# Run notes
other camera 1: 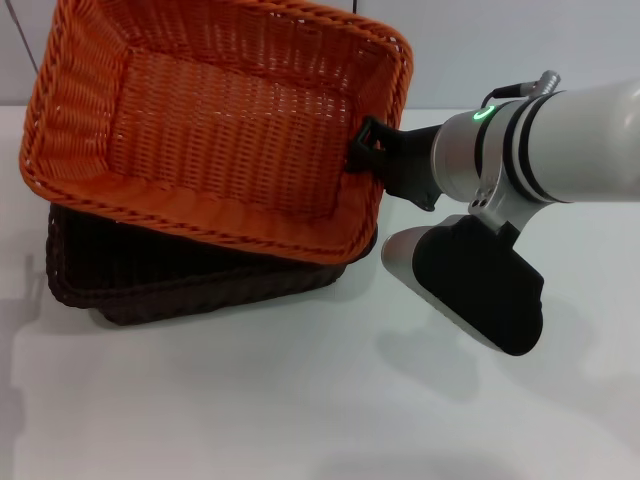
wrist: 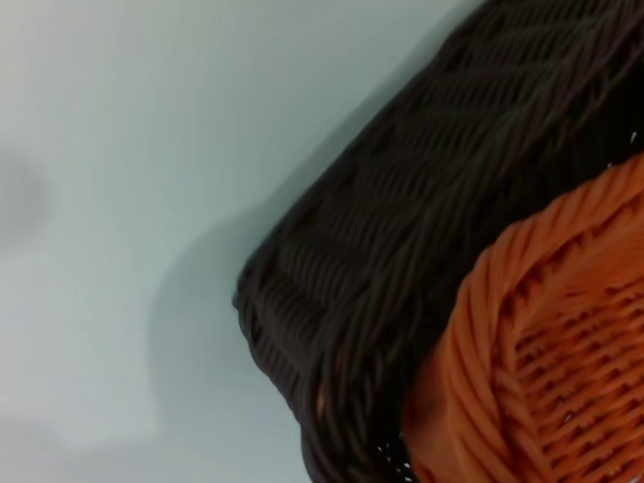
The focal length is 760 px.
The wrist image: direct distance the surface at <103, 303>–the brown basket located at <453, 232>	11.4 centimeters
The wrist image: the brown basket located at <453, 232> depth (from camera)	18.5 centimeters
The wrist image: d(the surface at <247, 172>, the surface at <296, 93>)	3.1 centimeters
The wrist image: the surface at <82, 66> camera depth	21.2 centimeters
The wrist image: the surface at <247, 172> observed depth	25.3 centimeters
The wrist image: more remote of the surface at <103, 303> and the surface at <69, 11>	The surface at <103, 303>
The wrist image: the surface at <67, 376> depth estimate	23.9 centimeters
